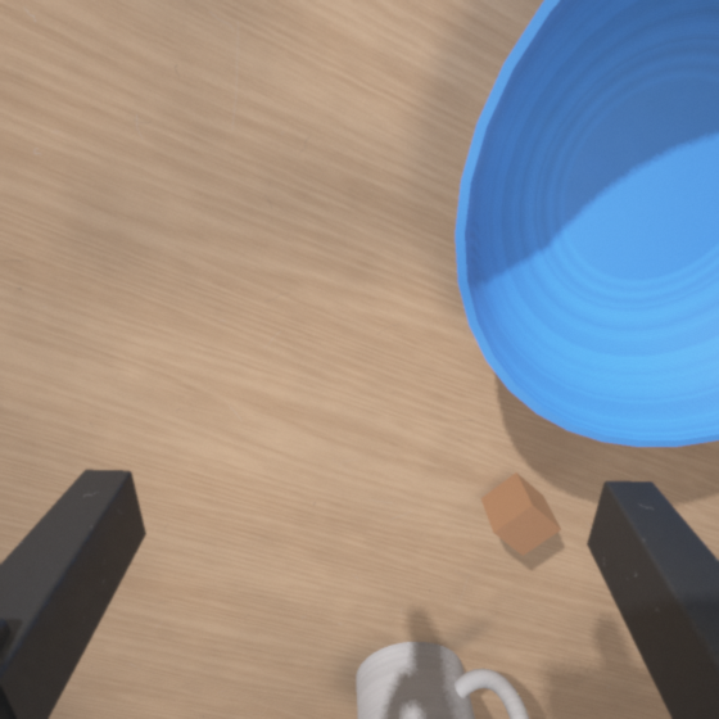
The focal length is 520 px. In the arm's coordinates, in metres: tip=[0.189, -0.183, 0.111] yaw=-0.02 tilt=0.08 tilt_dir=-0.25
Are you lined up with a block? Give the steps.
Block: at (519, 514)
Spot straight below the gripper: (345, 288)
Error right in the picture ≈ 0.082 m
Error up in the picture ≈ -0.105 m
Picture right, in the arm's axes = (cos(yaw), sin(yaw)) = (cos(-0.02), sin(-0.02)) = (1.000, -0.020)
Picture up, in the arm's axes = (-sin(yaw), cos(yaw)) = (0.020, 1.000)
Move = error right × picture right + error up × picture up = 0.082 × (1.000, -0.020) + (-0.105) × (0.020, 1.000) = (0.080, -0.107) m
New position = tip + move = (0.189, -0.183) + (0.080, -0.107) = (0.269, -0.290) m
Length of the move = √(0.080² + (-0.107)²) = 0.134 m
Lined up (within 0.02 m)? 0.134 ≥ 0.02, so no
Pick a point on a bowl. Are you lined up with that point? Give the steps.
Bowl: at (601, 221)
Spot straight below the gripper: (345, 288)
Error right in the picture ≈ 0.100 m
Error up in the picture ≈ 0.028 m
Picture right, in the arm's axes = (cos(yaw), sin(yaw)) = (cos(-0.02), sin(-0.02)) = (1.000, -0.020)
Picture up, in the arm's axes = (-sin(yaw), cos(yaw)) = (0.020, 1.000)
Move = error right × picture right + error up × picture up = 0.100 × (1.000, -0.020) + 0.028 × (0.020, 1.000) = (0.101, 0.026) m
New position = tip + move = (0.189, -0.183) + (0.101, 0.026) = (0.290, -0.157) m
Length of the move = √(0.101² + 0.026²) = 0.104 m
Lined up (within 0.02 m)? 0.104 ≥ 0.02, so no
